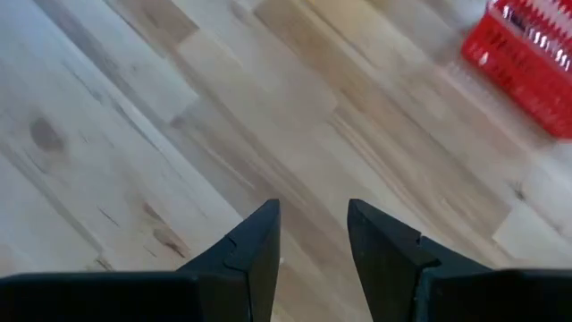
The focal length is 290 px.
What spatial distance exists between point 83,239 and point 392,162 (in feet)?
0.818

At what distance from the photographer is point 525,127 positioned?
0.864 ft

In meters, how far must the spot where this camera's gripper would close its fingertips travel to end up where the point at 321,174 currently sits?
0.131

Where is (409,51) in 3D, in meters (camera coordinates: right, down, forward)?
(0.110, -0.103, 0.271)

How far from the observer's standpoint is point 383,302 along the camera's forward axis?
0.251 ft

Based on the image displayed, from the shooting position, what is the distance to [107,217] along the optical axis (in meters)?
0.218

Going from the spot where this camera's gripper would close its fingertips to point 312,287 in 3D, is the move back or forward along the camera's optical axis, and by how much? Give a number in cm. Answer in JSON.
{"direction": "forward", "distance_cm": 11.1}

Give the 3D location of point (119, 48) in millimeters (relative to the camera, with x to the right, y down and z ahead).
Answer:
(-149, -97, 248)

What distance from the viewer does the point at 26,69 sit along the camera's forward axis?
0.778 ft

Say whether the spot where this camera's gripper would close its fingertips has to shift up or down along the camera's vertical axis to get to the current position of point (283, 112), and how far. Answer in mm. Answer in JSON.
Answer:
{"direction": "up", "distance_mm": 60}

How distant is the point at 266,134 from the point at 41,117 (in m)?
0.181

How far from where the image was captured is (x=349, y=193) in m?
0.237

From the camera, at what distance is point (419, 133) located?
0.832 feet

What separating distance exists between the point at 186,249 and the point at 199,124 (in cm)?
9.9

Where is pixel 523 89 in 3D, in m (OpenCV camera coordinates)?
(0.202, -0.062, 0.250)

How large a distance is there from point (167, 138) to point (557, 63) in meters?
0.304

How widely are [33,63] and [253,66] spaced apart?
0.182 meters

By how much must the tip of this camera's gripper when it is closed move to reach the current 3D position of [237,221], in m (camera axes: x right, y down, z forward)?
(-0.053, 0.028, 0.117)

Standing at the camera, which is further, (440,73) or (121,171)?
(440,73)

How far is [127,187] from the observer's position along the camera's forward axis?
0.224 m

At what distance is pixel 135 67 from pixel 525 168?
0.351 m

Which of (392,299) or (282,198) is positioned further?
(282,198)

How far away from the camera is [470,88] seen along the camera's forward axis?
267 millimetres

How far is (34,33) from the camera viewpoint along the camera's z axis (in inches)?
9.62

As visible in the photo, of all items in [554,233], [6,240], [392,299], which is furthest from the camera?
[554,233]

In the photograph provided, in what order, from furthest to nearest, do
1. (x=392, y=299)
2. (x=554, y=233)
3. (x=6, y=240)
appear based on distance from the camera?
(x=554, y=233)
(x=6, y=240)
(x=392, y=299)
